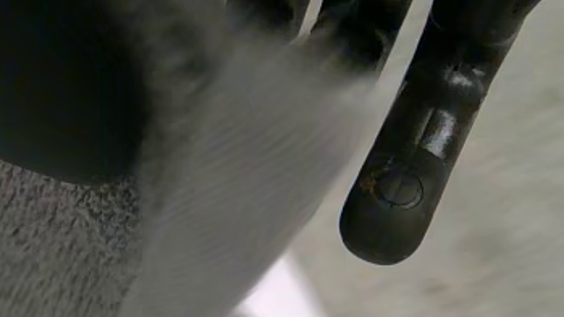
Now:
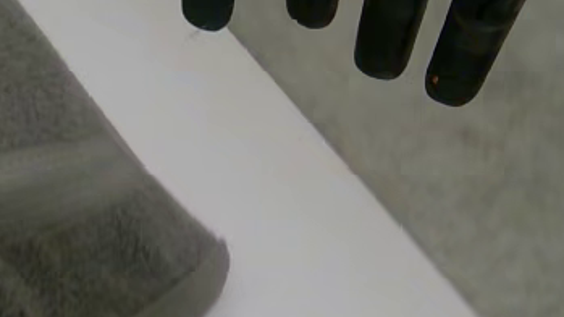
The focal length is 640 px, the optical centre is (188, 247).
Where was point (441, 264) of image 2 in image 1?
out of view
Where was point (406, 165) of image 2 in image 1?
[366, 303]
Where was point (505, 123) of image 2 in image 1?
[474, 286]
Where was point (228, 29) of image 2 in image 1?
hidden
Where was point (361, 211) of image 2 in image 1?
out of view
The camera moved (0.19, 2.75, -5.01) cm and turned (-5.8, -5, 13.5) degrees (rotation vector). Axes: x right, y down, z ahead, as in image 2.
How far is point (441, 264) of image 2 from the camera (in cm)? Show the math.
Match in image 1: out of view, so can't triangulate
Estimated depth: about 64.7 cm
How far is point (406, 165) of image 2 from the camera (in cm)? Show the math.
Match in image 1: (366, 303)
Lens distortion: small
With the camera's turn undone = (366, 303) rotated by (5.8, 5, -13.5) degrees = (428, 188)
Disparity in y = 188 - 165 = 23 px
Pixels from centre = 188 - 247 = -59 px
Depth = (focal length * move down - pixels from centre * move ahead) / disparity = (640 * 2.75 - (-59) * (-5.01)) / 23 = (1760 - 295.59) / 23 = 1464.41 / 23 = 63.7 cm
